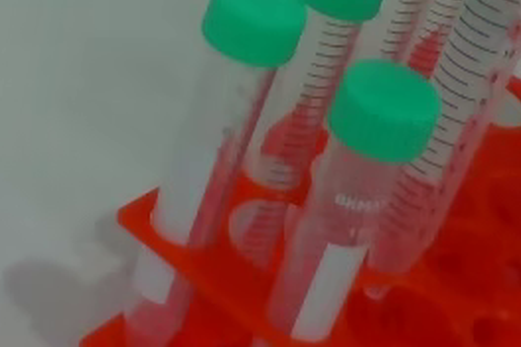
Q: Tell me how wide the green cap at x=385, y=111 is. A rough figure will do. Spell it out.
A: Eighteen millimetres.
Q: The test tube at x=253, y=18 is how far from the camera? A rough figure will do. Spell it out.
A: Two hundred thirty-two millimetres.
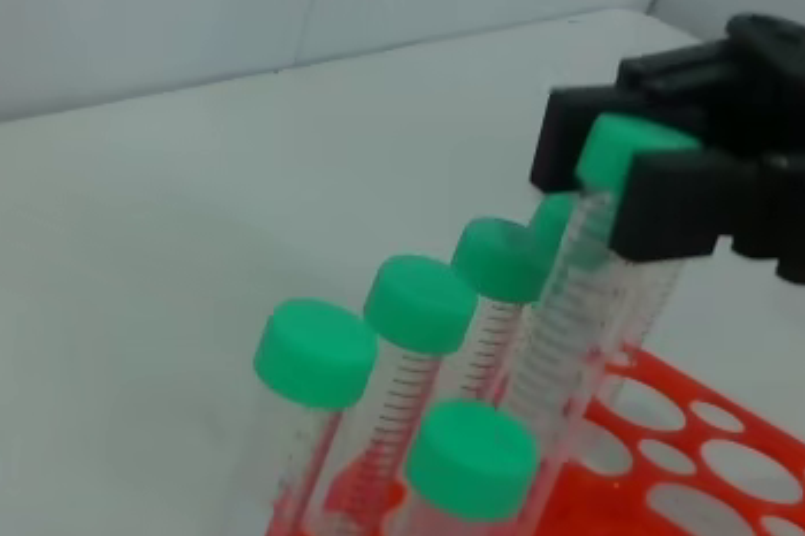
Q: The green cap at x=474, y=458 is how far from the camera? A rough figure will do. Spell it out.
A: Two hundred twenty-one millimetres.
